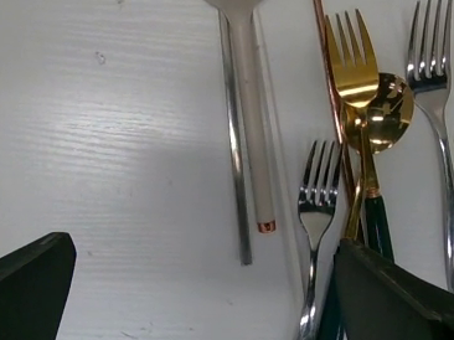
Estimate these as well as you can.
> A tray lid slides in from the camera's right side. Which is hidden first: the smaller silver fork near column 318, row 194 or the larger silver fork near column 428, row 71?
the larger silver fork
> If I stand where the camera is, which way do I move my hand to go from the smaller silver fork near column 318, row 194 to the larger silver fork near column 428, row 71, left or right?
right
